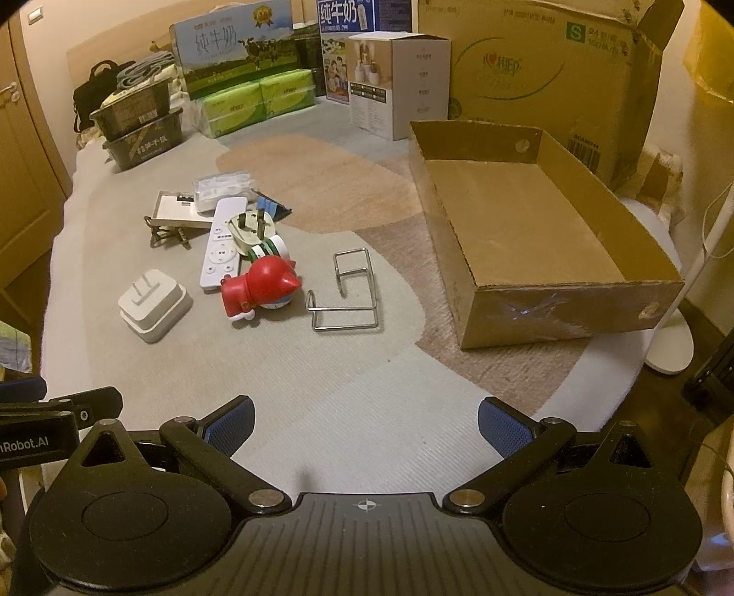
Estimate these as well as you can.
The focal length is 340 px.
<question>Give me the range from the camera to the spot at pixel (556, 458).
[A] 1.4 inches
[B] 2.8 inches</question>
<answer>[B]</answer>
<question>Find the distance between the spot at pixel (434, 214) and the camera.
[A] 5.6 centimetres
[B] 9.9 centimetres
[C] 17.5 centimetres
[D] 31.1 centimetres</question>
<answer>[D]</answer>
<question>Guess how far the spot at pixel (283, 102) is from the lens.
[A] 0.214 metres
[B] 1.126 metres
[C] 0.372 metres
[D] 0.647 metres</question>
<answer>[D]</answer>
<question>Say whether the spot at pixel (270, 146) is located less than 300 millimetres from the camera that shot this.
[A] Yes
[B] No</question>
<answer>[B]</answer>
